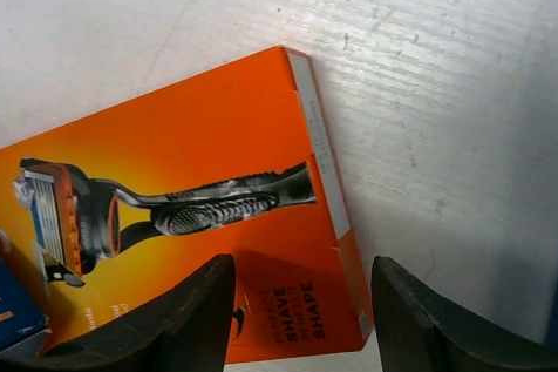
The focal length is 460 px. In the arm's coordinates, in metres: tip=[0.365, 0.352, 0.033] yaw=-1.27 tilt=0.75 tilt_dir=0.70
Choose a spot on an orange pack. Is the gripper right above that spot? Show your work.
Orange pack: at (103, 208)
Going straight down, the gripper lands at: (294, 258)
Offset right in the picture ≈ -0.075 m
Offset up in the picture ≈ 0.011 m
Picture right, in the arm's axes = (cos(yaw), sin(yaw)) = (cos(-1.27), sin(-1.27)) = (0.296, -0.955)
Picture up, in the arm's axes = (-sin(yaw), cos(yaw)) = (0.955, 0.296)
Move = offset right * picture right + offset up * picture up = -0.075 * (0.296, -0.955) + 0.011 * (0.955, 0.296) = (-0.012, 0.075) m
Goal = tip + move = (0.365, 0.352) + (-0.012, 0.075) = (0.353, 0.427) m
Distance to move = sqrt((-0.012)^2 + 0.075^2) = 0.076 m
Lined up (within 0.02 m)? 0.076 >= 0.02, so no
